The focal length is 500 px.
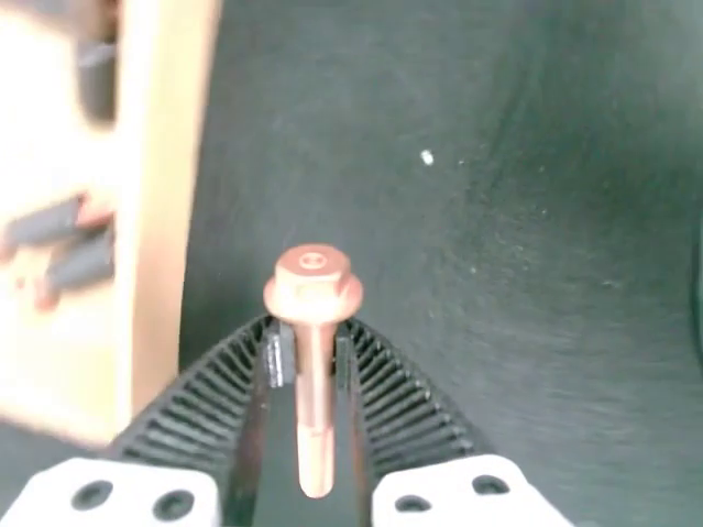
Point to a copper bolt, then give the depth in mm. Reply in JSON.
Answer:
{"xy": [315, 288], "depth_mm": 116}

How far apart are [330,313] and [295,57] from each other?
96 millimetres

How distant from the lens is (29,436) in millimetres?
264

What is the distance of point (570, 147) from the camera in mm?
163

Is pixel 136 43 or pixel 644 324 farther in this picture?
pixel 644 324

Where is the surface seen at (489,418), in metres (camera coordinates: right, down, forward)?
(0.057, 0.064, 0.205)

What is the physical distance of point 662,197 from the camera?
0.535 ft

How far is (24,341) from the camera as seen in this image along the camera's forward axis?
232 millimetres

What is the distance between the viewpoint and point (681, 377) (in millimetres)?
184

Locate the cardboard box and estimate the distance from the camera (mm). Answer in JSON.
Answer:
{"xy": [160, 165], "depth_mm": 163}

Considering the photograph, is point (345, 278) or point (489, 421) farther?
point (489, 421)

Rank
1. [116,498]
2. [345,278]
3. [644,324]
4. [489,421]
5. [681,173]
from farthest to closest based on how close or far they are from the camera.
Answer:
[489,421]
[644,324]
[681,173]
[345,278]
[116,498]

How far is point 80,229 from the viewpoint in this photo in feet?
0.673

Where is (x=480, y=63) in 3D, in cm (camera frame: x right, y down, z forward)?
(4.1, -6.3, 15.8)

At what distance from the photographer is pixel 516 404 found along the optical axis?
20.1 centimetres

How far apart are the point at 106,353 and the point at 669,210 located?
0.768 ft

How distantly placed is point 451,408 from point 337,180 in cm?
10.7

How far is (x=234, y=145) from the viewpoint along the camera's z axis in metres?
0.184
